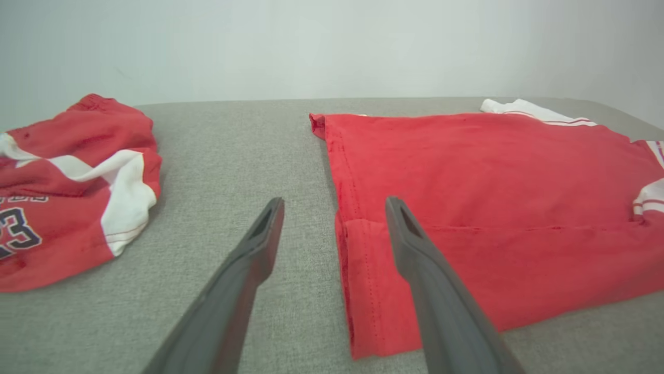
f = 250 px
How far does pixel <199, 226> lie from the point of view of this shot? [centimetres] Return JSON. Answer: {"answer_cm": 18.8}
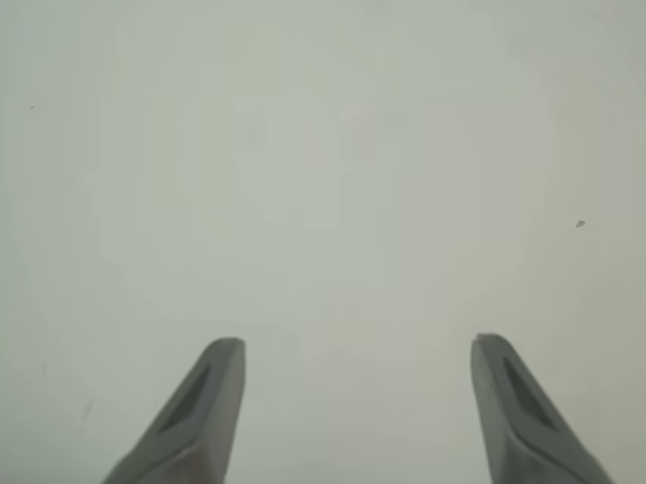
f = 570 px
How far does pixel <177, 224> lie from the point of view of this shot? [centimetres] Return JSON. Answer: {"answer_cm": 43.7}
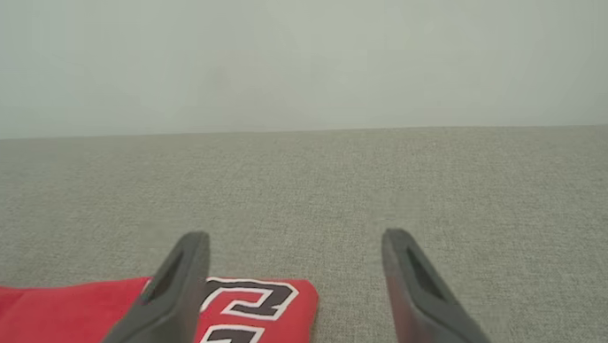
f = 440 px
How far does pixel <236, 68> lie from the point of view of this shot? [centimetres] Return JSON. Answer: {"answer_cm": 54.8}
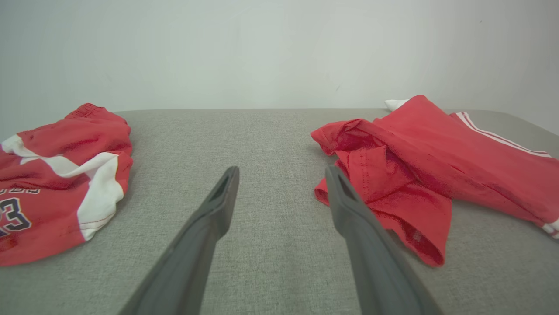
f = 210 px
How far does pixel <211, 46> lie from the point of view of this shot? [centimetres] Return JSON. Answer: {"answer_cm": 49.4}
